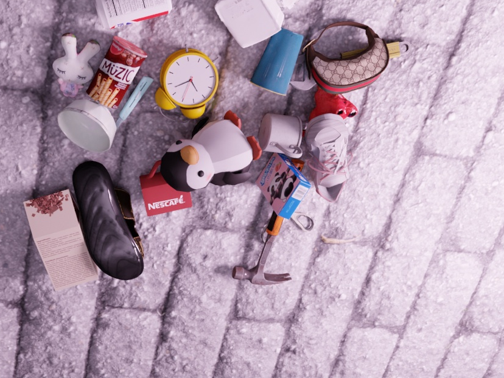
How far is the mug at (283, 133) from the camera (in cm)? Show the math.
Edge pixels: (290, 115), (290, 157)
True span parallel to the image plane ≈ 8.6 cm
Apparent span = 157 - 115 = 42 px
Focal length ≈ 560 px
Distance from the camera = focal length · true span / apparent span = 560 · 8.6 / 42 = 114.7 cm
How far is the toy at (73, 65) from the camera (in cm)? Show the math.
Edge pixels: (89, 41), (72, 97)
True span parallel to the image plane ≈ 11.2 cm
Apparent span = √((89 - 72)² + (97 - 41)²) = 59 px
Distance from the camera = focal length · true span / apparent span = 560 · 11.2 / 59 = 106.3 cm
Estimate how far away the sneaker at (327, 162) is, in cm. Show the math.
Edge pixels: (328, 113), (326, 200)
True span parallel to the image plane ≈ 18.2 cm
Apparent span = √((328 - 326)² + (200 - 113)²) = 87 px
Distance from the camera = focal length · true span / apparent span = 560 · 18.2 / 87 = 117.1 cm
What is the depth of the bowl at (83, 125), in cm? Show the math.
Edge pixels: (58, 125), (116, 125)
True span parallel to the image plane ≈ 11.3 cm
Apparent span = 116 - 58 = 58 px
Distance from the camera = focal length · true span / apparent span = 560 · 11.3 / 58 = 109.1 cm
